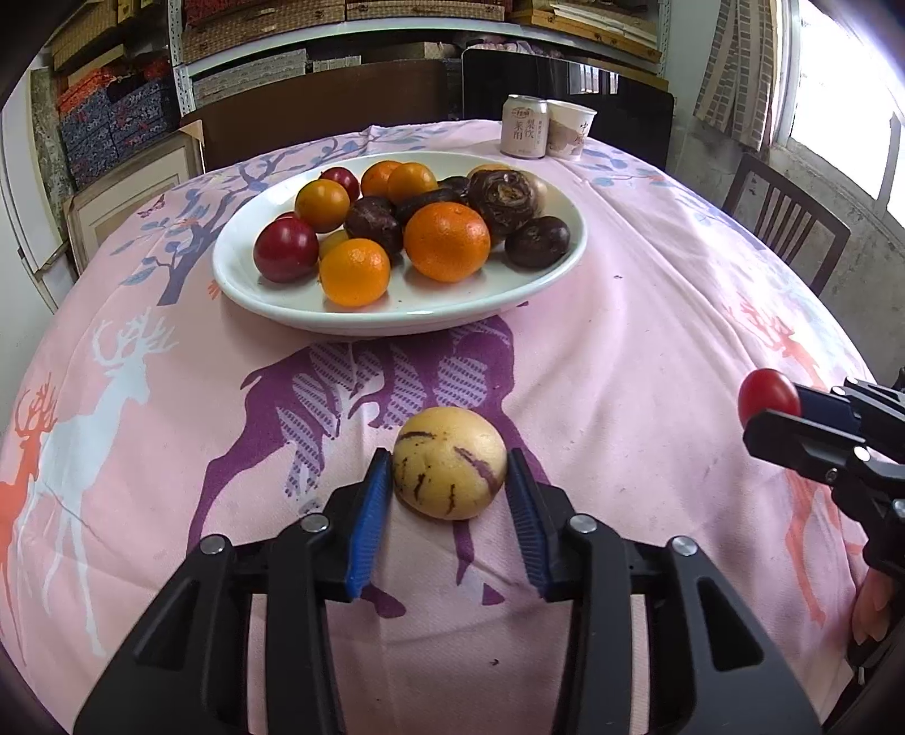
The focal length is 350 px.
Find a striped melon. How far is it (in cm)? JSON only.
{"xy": [449, 463], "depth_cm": 10.3}
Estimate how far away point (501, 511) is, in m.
0.123
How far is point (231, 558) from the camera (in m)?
0.061
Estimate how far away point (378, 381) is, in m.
0.159
